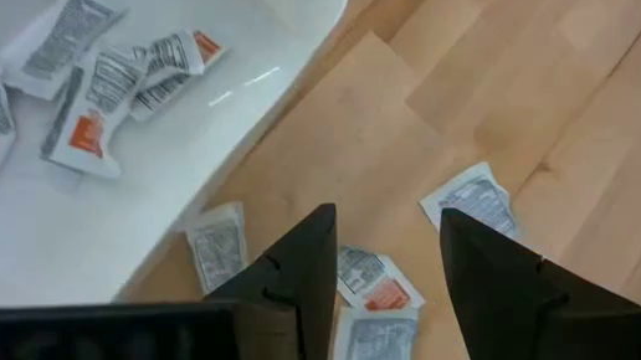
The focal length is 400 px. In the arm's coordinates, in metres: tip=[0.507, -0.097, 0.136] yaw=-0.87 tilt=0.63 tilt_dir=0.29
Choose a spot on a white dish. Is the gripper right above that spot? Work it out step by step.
White dish: pixel (292, 39)
Going straight down, the gripper lands at: (320, 234)
Error right in the picture ≈ -0.019 m
Error up in the picture ≈ 0.104 m
Picture right, in the arm's axes = (cos(yaw), sin(yaw)) = (cos(-0.87), sin(-0.87)) = (0.645, -0.764)
Picture up, in the arm's axes = (-sin(yaw), cos(yaw)) = (0.764, 0.645)
Move = error right * picture right + error up * picture up = -0.019 * (0.645, -0.764) + 0.104 * (0.764, 0.645) = (0.067, 0.082) m
Goal = tip + move = (0.507, -0.097) + (0.067, 0.082) = (0.574, -0.015) m
Length of the move = sqrt(0.067^2 + 0.082^2) = 0.106 m
Lined up (within 0.02 m)? 0.106 >= 0.02, so no
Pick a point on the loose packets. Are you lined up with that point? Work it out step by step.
Loose packets: pixel (373, 287)
Going straight down, the gripper lands at: (320, 234)
Error right in the picture ≈ 0.029 m
Error up in the picture ≈ -0.028 m
Picture right, in the arm's axes = (cos(yaw), sin(yaw)) = (cos(-0.87), sin(-0.87)) = (0.645, -0.764)
Picture up, in the arm's axes = (-sin(yaw), cos(yaw)) = (0.764, 0.645)
Move = error right * picture right + error up * picture up = 0.029 * (0.645, -0.764) + (-0.028) * (0.764, 0.645) = (-0.003, -0.040) m
Goal = tip + move = (0.507, -0.097) + (-0.003, -0.040) = (0.504, -0.137) m
Length of the move = sqrt((-0.003)^2 + (-0.040)^2) = 0.040 m
Lined up (within 0.02 m)? 0.040 >= 0.02, so no
